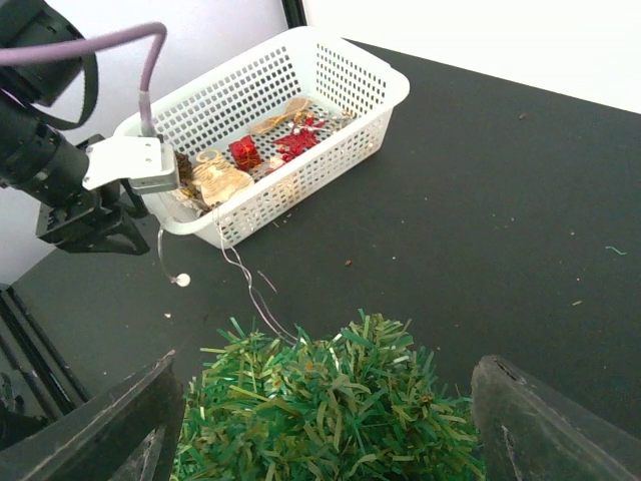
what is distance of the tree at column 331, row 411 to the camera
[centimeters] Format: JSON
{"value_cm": 12.8}

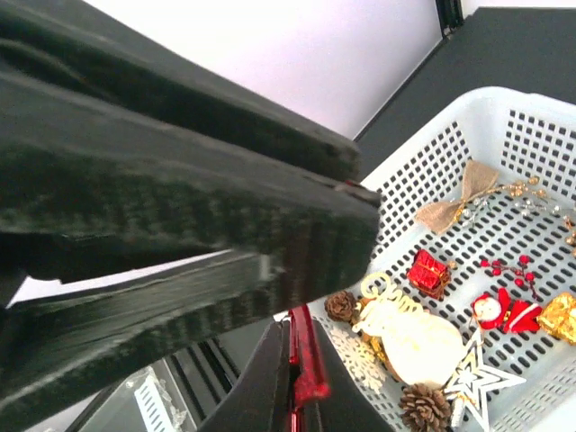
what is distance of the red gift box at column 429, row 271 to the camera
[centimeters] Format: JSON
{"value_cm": 37.7}

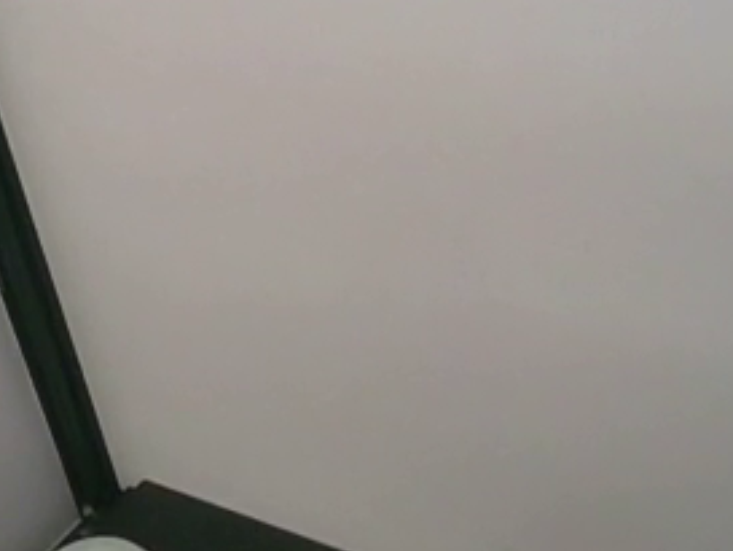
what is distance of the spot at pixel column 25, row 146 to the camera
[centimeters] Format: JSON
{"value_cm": 69.5}

